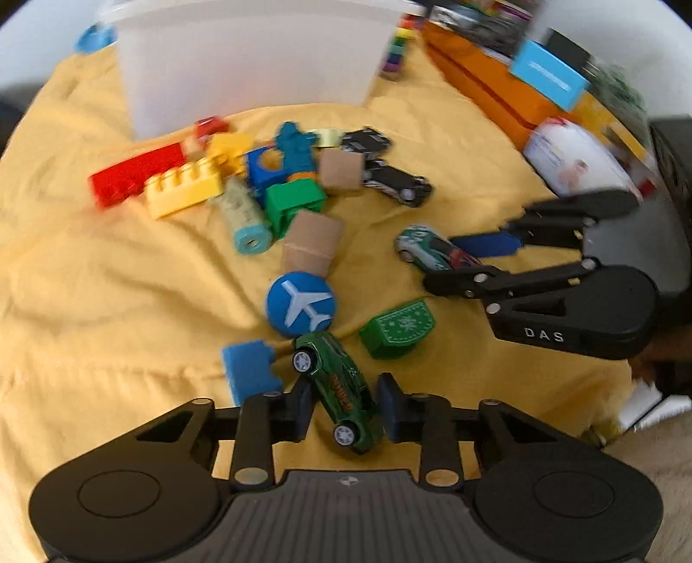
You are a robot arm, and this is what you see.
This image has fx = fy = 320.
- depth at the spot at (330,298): 18 centimeters.
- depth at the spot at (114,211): 17 centimeters.
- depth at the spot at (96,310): 14 centimeters.
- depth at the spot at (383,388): 12 centimeters.
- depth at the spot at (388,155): 26 centimeters.
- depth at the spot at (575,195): 17 centimeters.
